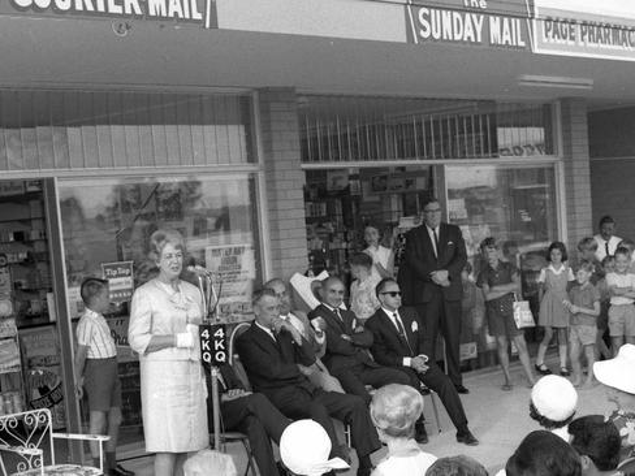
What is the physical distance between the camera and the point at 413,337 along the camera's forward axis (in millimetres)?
7680

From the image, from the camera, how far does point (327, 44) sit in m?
6.43

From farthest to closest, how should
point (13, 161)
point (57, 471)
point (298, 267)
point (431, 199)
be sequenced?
point (431, 199) → point (298, 267) → point (13, 161) → point (57, 471)

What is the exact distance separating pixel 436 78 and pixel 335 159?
1.18 meters

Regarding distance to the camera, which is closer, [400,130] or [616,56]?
[616,56]

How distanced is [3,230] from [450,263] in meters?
4.24

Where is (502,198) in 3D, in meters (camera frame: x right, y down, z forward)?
(2.03, -0.43, 10.69)

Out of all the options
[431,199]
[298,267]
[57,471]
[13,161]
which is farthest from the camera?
[431,199]

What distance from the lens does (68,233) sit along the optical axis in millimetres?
7348

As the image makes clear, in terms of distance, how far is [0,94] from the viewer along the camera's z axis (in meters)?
6.94

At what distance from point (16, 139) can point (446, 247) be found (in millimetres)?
3923

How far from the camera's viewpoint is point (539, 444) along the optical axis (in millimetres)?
3013

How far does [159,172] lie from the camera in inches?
307

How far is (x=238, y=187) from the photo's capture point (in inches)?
328

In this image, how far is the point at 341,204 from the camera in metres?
9.69

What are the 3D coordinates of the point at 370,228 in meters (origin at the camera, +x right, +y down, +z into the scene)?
(0.52, -0.10, 9.69)

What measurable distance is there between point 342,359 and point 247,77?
7.49 feet

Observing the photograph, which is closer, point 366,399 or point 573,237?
point 366,399

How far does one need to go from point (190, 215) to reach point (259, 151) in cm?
81

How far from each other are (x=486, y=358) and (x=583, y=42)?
3.97 metres

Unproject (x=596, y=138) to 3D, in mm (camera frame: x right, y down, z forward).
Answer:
(3654, -1303, 12780)

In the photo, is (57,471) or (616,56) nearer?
(57,471)

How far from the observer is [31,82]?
22.9 ft
